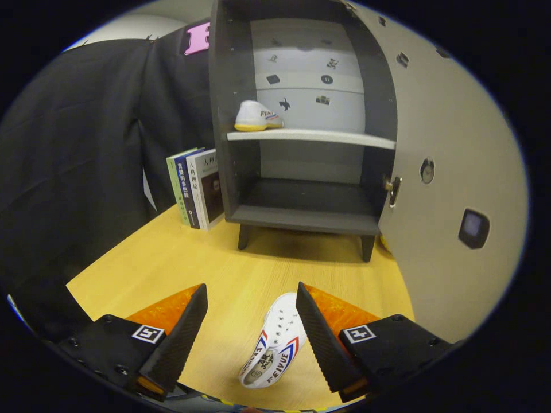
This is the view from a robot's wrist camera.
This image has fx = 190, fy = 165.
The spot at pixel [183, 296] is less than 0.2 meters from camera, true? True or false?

true

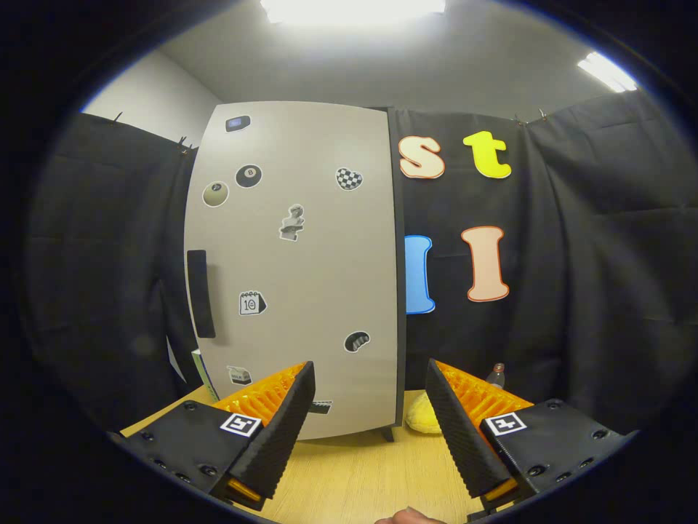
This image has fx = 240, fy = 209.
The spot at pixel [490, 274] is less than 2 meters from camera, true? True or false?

true

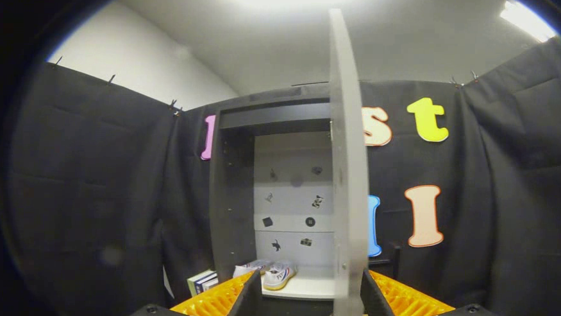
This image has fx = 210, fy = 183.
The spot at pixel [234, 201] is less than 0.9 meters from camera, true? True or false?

true

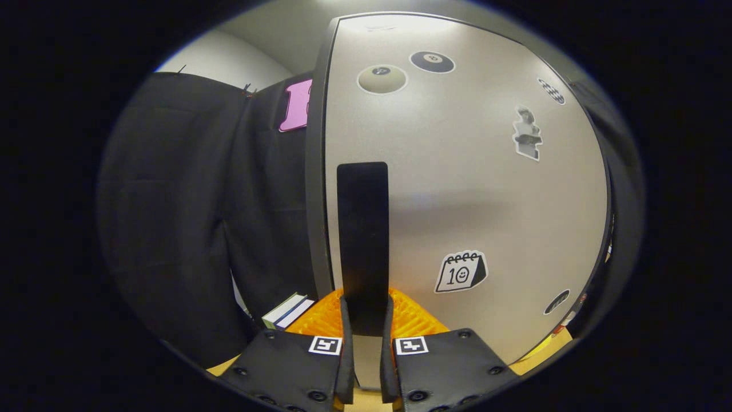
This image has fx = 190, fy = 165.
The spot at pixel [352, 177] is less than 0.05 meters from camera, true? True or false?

false

